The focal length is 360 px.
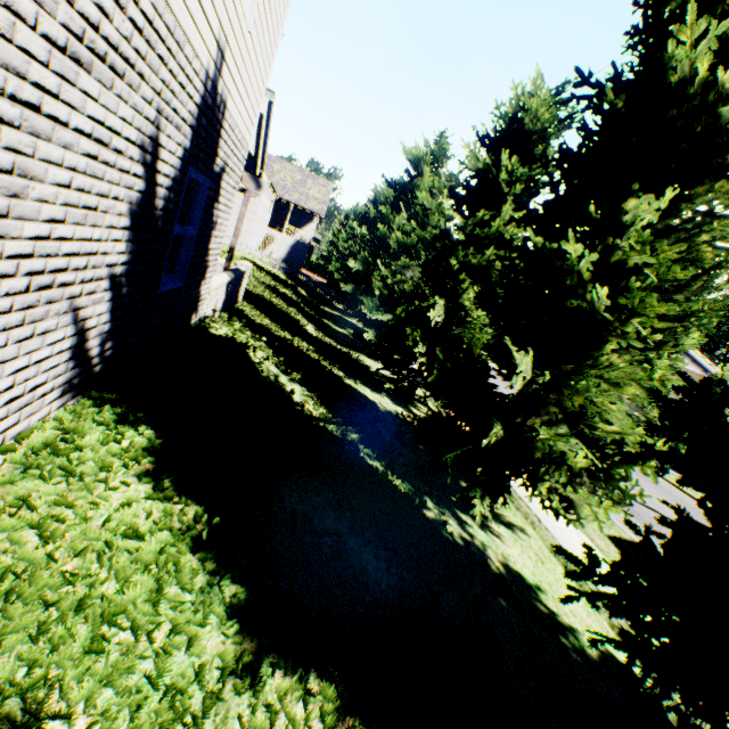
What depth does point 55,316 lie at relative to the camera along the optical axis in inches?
108

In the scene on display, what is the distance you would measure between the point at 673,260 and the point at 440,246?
6.36 meters

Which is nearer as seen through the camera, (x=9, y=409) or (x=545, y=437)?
(x=9, y=409)

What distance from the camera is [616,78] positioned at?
580cm

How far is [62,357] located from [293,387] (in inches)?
175

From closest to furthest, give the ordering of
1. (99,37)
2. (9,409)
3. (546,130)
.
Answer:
(99,37) < (9,409) < (546,130)

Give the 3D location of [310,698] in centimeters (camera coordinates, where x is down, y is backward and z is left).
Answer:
(207, -225, 33)

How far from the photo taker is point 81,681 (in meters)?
1.65

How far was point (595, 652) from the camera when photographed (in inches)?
188

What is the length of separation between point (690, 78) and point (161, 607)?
8.59m

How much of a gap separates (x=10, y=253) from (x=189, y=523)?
2.13 meters

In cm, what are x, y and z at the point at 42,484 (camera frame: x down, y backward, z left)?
(82, -248, 219)

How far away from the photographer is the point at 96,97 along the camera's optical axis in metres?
2.39

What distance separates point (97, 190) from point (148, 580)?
8.94ft

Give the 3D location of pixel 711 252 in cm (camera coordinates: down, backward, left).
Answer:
(-175, -570, -542)

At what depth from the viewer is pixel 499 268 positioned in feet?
34.9

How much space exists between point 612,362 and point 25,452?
7.04m

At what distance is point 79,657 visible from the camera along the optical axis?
5.56 feet

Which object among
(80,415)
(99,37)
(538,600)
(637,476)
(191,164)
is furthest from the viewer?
(637,476)

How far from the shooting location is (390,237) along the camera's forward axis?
20.8 m

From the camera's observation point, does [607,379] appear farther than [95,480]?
Yes

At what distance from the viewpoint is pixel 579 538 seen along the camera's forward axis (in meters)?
8.09

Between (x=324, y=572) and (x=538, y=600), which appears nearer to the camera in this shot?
(x=324, y=572)
